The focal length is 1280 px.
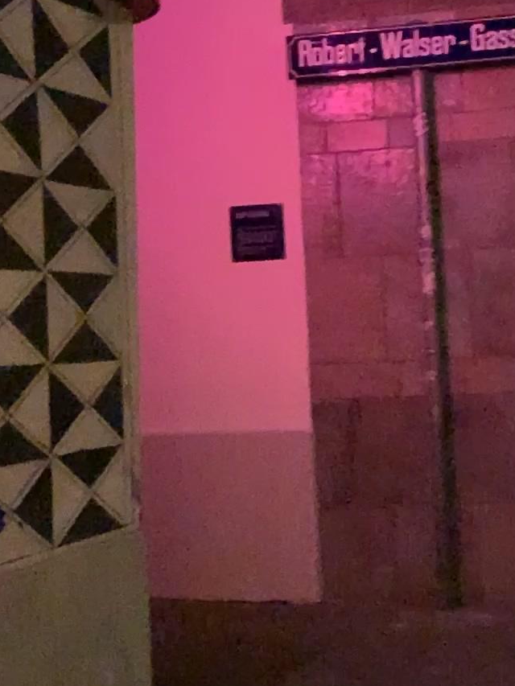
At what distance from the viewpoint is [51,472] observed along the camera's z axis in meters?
3.75

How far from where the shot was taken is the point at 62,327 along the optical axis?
381 centimetres

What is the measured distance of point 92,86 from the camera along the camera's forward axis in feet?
13.2

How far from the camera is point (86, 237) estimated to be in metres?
3.96

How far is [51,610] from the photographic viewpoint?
3707 millimetres
